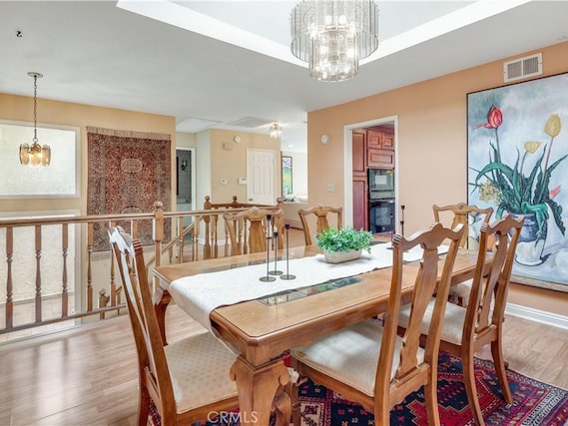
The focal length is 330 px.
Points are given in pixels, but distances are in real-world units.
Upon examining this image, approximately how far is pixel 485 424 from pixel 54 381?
2.44 metres

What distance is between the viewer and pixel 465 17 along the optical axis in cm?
260

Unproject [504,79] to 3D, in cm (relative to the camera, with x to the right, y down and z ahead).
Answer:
(212, -129, 315)

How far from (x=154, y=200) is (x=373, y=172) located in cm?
361

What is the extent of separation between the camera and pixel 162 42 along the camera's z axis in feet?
9.23

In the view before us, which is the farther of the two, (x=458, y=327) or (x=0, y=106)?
(x=0, y=106)

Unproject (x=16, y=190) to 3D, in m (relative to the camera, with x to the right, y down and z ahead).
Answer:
(-3.60, -0.31, 4.48)

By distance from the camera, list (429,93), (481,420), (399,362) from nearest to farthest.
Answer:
1. (399,362)
2. (481,420)
3. (429,93)

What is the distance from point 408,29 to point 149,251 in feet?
15.4

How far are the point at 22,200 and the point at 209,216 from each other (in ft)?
9.02

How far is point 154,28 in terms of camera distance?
259cm

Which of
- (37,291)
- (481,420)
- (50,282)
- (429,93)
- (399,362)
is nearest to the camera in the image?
(399,362)

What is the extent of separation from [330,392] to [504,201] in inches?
99.2

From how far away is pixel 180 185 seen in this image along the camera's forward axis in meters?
8.14

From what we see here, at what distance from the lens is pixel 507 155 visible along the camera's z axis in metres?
3.11

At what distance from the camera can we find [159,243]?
3.17m

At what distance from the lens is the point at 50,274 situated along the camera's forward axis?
4842 millimetres

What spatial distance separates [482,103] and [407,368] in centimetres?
302

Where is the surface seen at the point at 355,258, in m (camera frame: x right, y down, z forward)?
(0.43, 0.28, 1.97)

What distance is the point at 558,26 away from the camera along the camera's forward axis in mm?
2557

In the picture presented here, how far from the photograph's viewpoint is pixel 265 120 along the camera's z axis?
19.6ft

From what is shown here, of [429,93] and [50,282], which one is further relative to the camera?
[50,282]

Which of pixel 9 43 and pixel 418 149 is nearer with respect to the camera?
pixel 9 43
